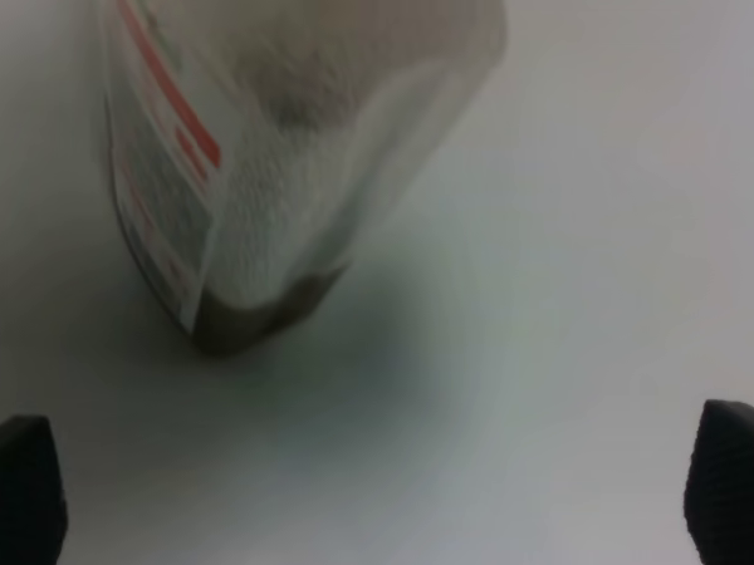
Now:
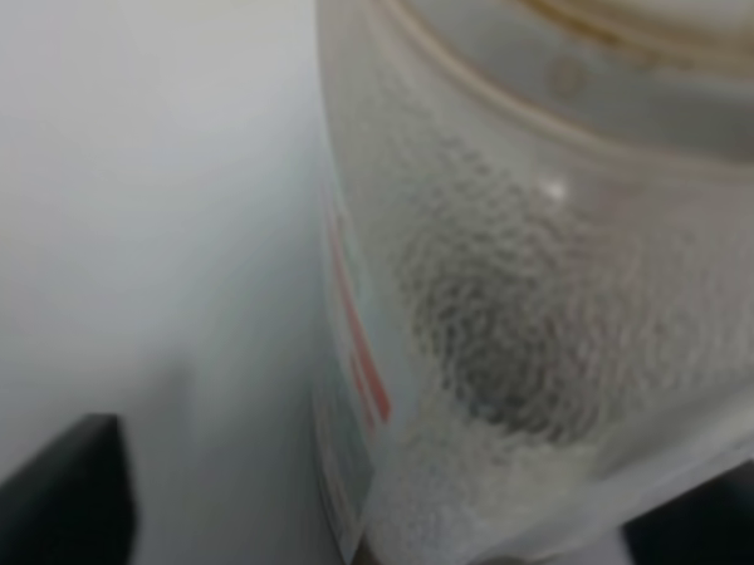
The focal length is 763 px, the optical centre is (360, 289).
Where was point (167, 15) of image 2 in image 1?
out of view
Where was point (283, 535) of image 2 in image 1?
[119, 314]
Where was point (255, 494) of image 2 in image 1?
[87, 286]
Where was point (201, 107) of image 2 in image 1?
out of view
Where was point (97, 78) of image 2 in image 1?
out of view
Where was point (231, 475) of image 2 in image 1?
[61, 274]
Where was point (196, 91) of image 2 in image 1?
out of view
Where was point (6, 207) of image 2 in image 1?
out of view
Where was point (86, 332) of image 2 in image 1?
out of view
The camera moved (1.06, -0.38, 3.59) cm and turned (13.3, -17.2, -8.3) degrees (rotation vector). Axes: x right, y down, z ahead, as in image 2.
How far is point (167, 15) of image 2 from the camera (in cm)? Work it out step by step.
Same point in image 1: out of view, so can't triangulate
Depth by eye: about 23.1 cm
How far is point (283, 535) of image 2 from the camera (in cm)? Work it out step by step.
Same point in image 1: (119, 314)
Lens distortion: small
Corrected for the turn = (119, 314) rotated by (-13.3, 17.2, 8.3) degrees = (338, 472)
Shift in y = 472 - 535 = -63 px
Pixels from centre = 472 - 289 = 183 px
Depth = (focal length * move down - pixels from centre * move ahead) / shift = (763 * (-0.38) - 183 * 3.59) / (-63) = (-289.94 - 656.97) / (-63) = -946.91 / (-63) = 15.0 cm
